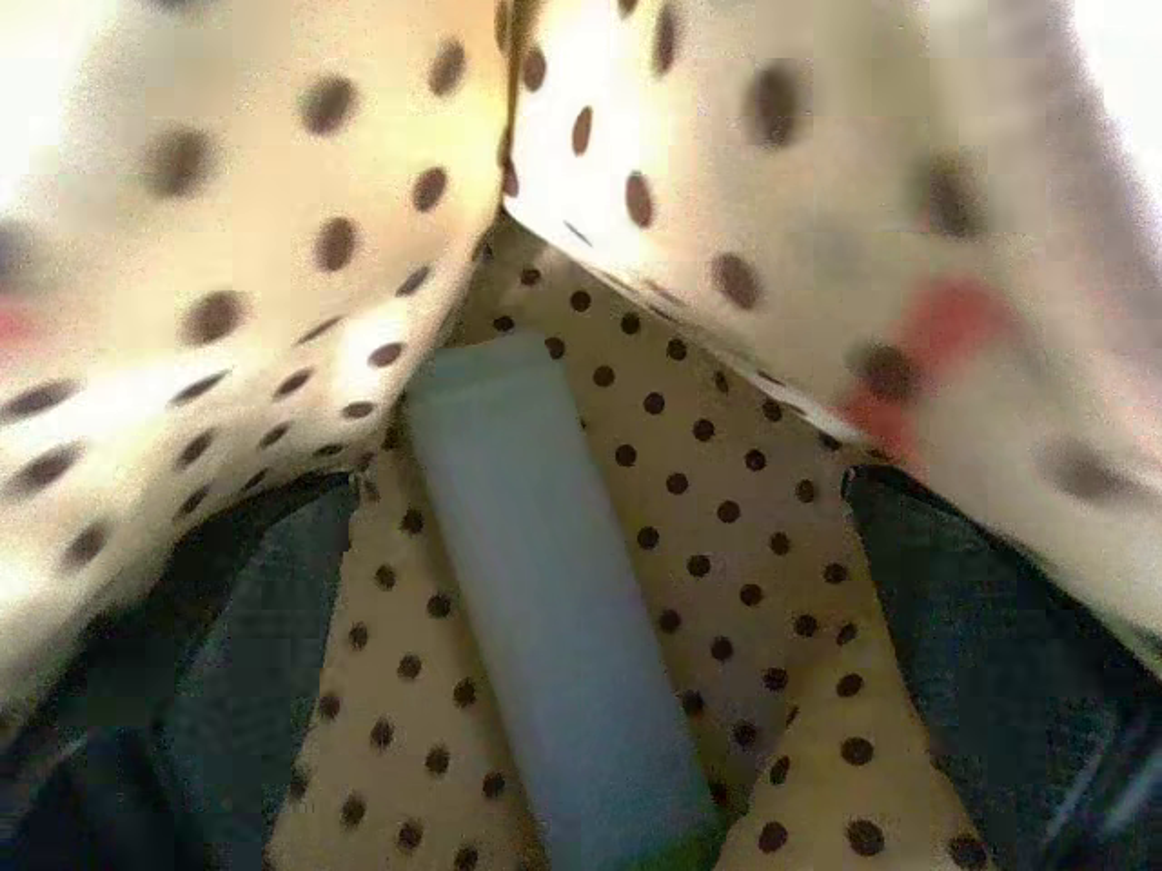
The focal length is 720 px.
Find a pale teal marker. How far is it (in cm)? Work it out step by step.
Pixel: (545, 634)
Endpoints: (474, 630), (635, 577)
Size in pixels = √((635 − 474)² + (630 − 577)²) = 169 px
Real size ≈ 2.4 cm
Depth = focal length × real size ÷ size in pixels = 720 × 2.4 ÷ 169 = 10.2 cm
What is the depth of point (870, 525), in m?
0.093
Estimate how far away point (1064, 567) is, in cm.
6.5
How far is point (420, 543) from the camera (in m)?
0.113
